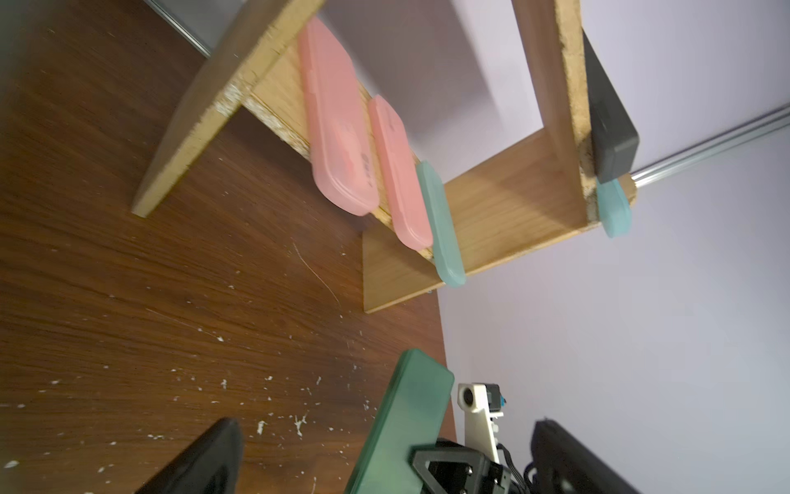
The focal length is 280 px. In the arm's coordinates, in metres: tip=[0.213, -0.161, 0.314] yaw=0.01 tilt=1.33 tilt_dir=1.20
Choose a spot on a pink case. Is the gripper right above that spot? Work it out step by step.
Pink case: at (404, 194)
Where the gripper would land: (97, 468)
Gap right in the image: about 0.105 m
Gap up in the image: about 0.265 m
Image right, in the arm's axes = (cos(yaw), sin(yaw)) = (cos(0.01), sin(0.01)) = (1.000, 0.010)
Image up, in the arm's axes = (-sin(yaw), cos(yaw)) = (-0.010, 1.000)
Move = gap right * image right + gap up * image up = 0.105 * (1.000, 0.010) + 0.265 * (-0.010, 1.000) = (0.102, 0.266) m
New position = tip + move = (0.213, -0.161) + (0.102, 0.266) = (0.315, 0.105) m
Length of the move = sqrt(0.102^2 + 0.266^2) = 0.285 m
Lined up (within 0.02 m)? 0.285 >= 0.02, so no
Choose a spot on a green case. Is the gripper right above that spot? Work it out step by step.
Green case: at (412, 408)
Where the gripper would land: (97, 468)
Gap right in the image: about 0.198 m
Gap up in the image: about 0.055 m
Image right, in the arm's axes = (cos(yaw), sin(yaw)) = (cos(0.01), sin(0.01)) = (1.000, 0.010)
Image up, in the arm's axes = (-sin(yaw), cos(yaw)) = (-0.010, 1.000)
Move = gap right * image right + gap up * image up = 0.198 * (1.000, 0.010) + 0.055 * (-0.010, 1.000) = (0.197, 0.057) m
New position = tip + move = (0.213, -0.161) + (0.197, 0.057) = (0.410, -0.104) m
Length of the move = sqrt(0.197^2 + 0.057^2) = 0.205 m
Lined up (within 0.02 m)? 0.205 >= 0.02, so no
